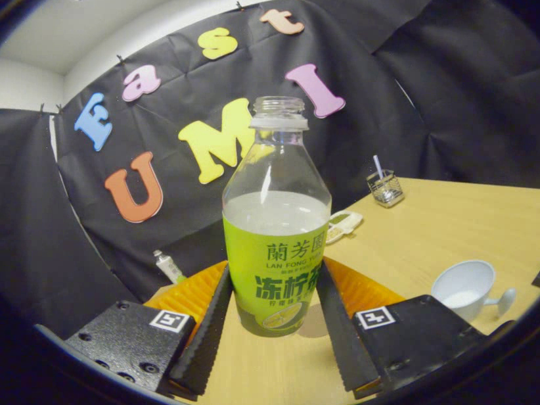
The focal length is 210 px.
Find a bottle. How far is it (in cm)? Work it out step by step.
Position in the image: (276, 196)
Endpoints: (223, 216), (329, 216)
Size in pixels = 329 - 223 = 106 px
Actual size ≈ 5.6 cm
Depth = focal length · actual size / size in pixels = 210 · 5.6 / 106 = 11.1 cm
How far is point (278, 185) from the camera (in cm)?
10.4
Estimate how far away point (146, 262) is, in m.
0.76
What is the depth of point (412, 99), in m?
0.77
